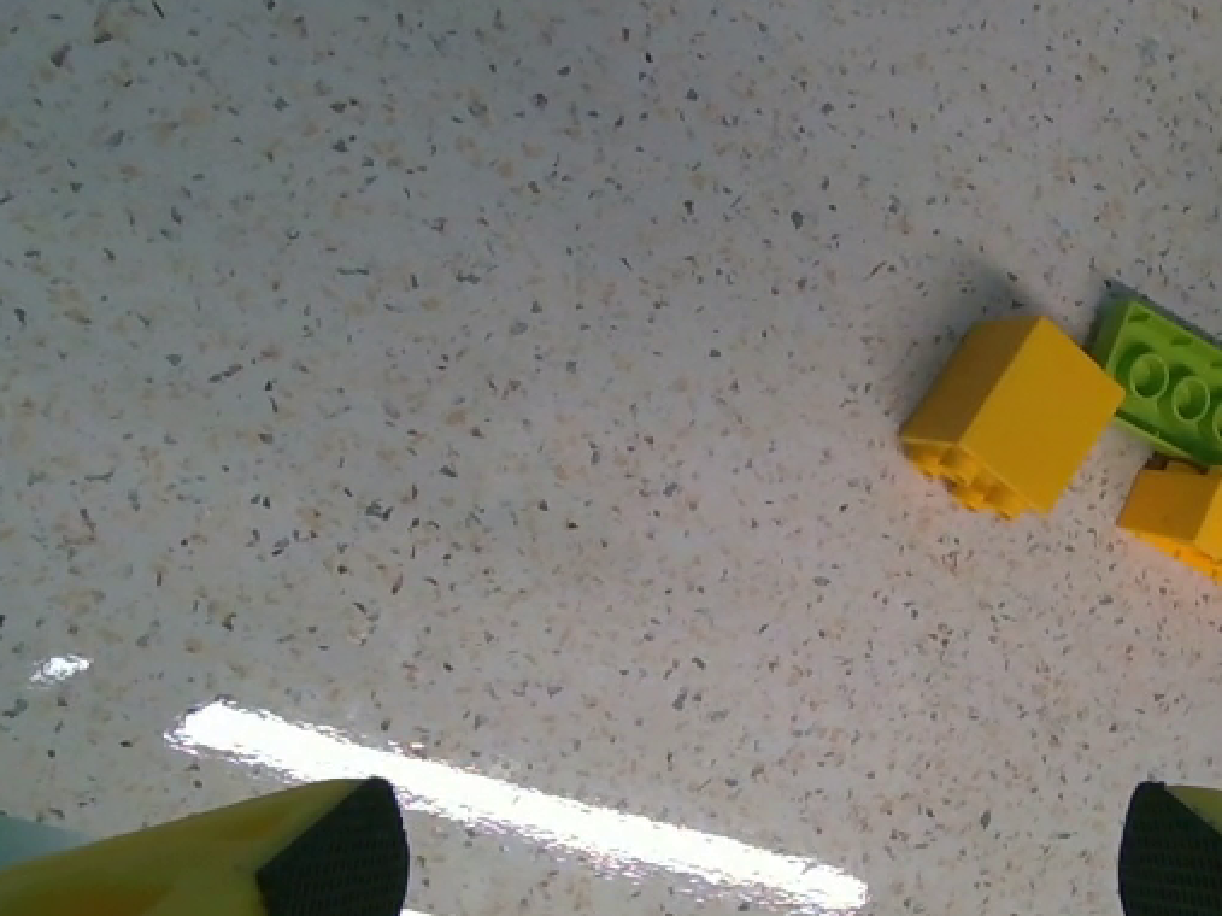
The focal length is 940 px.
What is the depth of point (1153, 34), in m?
0.260
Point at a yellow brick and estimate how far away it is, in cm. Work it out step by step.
Location: (1015, 415)
Edges: (945, 370), (1078, 462)
Size in pixels = √((1078 - 945)² + (462 - 370)²) = 162 px
Physical size ≈ 4.1 cm
Depth = focal length · physical size / size in pixels = 940 · 4.1 / 162 = 23.8 cm
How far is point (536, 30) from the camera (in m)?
0.212
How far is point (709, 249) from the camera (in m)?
0.229
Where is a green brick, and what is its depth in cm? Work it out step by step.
Location: (1196, 403)
Edges: (1153, 444), (1210, 346)
Size in pixels = √((1210 - 1153)² + (444 - 346)²) = 113 px
Physical size ≈ 3.2 cm
Depth = focal length · physical size / size in pixels = 940 · 3.2 / 113 = 26.6 cm
